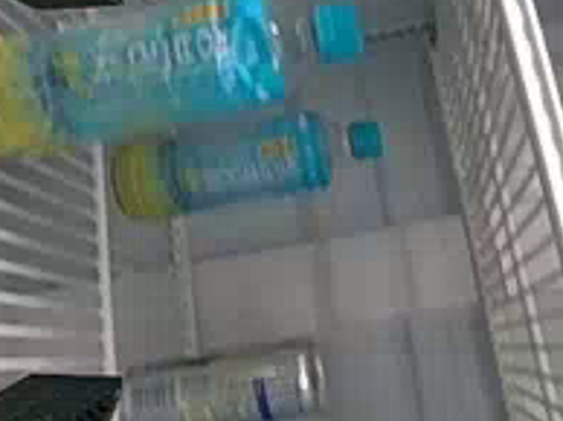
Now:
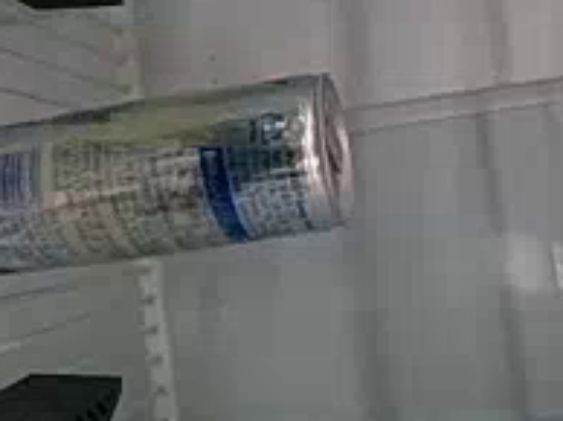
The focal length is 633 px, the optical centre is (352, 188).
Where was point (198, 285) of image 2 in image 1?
out of view
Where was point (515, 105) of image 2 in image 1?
[425, 324]
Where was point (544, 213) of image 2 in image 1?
[447, 391]
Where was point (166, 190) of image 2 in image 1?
[236, 400]
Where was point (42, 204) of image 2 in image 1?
[175, 409]
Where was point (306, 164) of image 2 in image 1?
[301, 386]
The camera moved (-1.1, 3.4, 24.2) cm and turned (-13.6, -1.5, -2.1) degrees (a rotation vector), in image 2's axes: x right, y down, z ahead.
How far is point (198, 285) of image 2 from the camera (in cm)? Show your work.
Match in image 1: out of view, so can't triangulate
Estimated depth ≈ 37.6 cm
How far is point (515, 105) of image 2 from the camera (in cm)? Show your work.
Match in image 1: (425, 324)
Lens distortion: small
Corrected for the turn = (425, 324) rotated by (13.6, 1.5, 2.1) degrees = (438, 175)
Disparity in x = 438 - 515 = -77 px
Pixels from centre = 438 - 352 = 86 px
Depth = (focal length · move right - pixels from centre · move ahead) / disparity = (633 · (-1.1) - 86 · 24.2) / (-77) = (-696.3 - 2081.2) / (-77) = -2777.5 / (-77) = 36.1 cm
